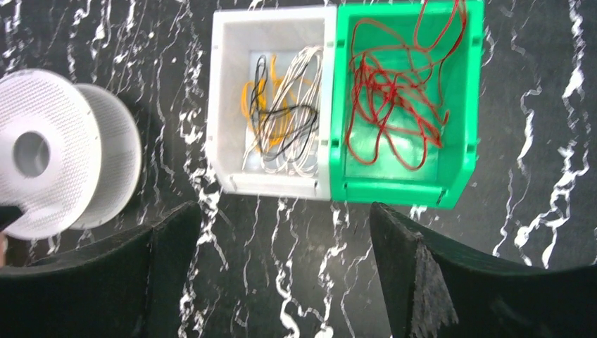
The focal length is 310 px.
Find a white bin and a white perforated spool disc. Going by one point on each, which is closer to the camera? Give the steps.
White bin: pixel (253, 33), depth ~ 30.7 cm
White perforated spool disc: pixel (51, 172), depth ~ 34.9 cm
Comparison: 30.7 < 34.9
Answer: white bin
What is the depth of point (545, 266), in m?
0.309
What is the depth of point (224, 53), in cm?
29.9
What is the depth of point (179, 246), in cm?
12.2
